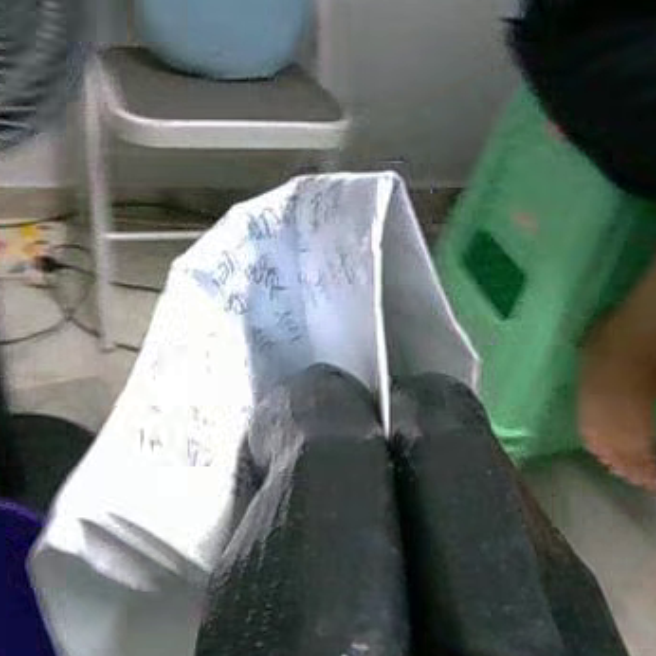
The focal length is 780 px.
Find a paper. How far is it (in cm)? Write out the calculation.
Pixel: (315, 272)
Edge pixels: (41, 610), (418, 228)
Apparent size = √((418 - 41)² + (610 - 228)²) = 537 px
Physical size ≈ 7.2 cm
Depth = focal length · physical size / apparent size = 780 · 7.2 / 537 = 10.5 cm
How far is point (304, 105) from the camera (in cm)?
119.8
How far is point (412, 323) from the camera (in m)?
0.12
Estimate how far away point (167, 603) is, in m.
0.10
